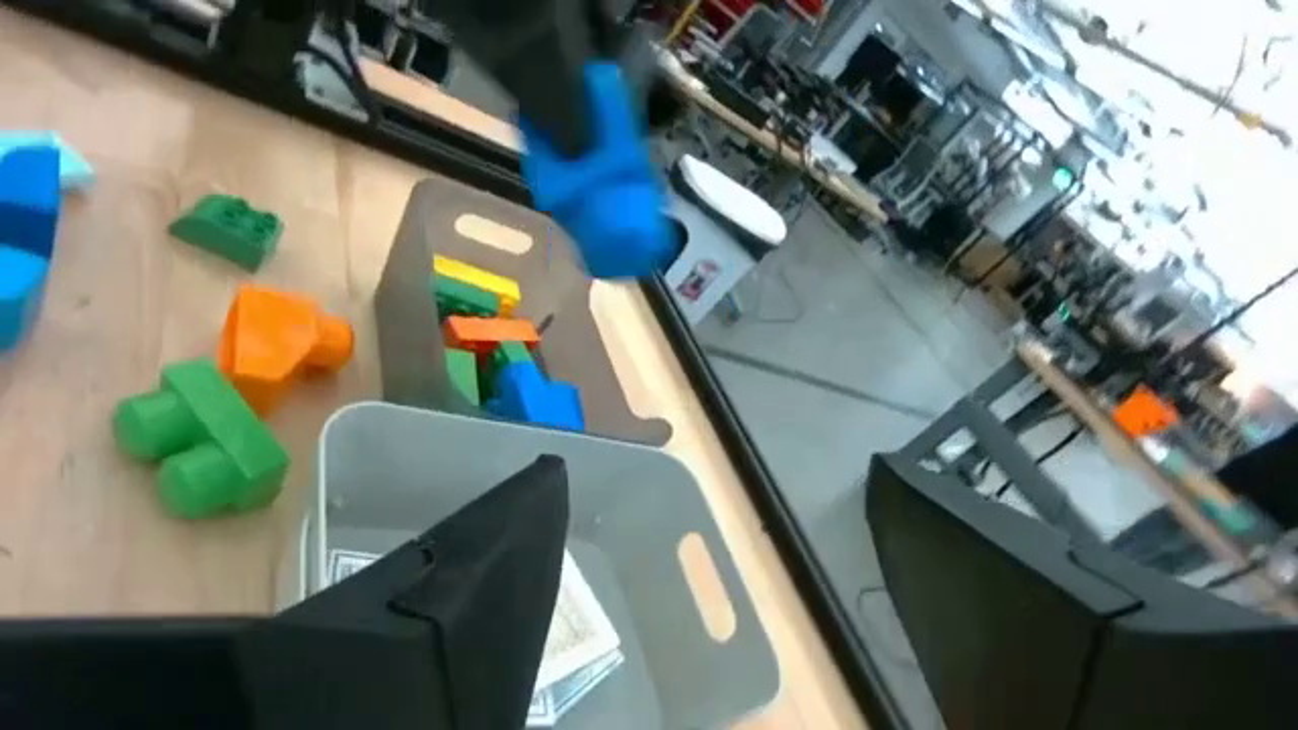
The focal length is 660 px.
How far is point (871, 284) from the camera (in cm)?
471.1
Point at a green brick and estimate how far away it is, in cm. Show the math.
Position in the image: (187, 424)
Edges: (156, 389), (249, 510)
Apparent size = sqrt((249 - 156)**2 + (510 - 389)**2) = 153 px
Real size ~ 6.1 cm
Distance = focal length * real size / apparent size = 660 * 6.1 / 153 = 26.3 cm
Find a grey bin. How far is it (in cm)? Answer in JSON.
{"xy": [412, 459], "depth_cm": 28.5}
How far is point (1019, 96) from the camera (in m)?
4.38
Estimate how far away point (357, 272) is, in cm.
43.2
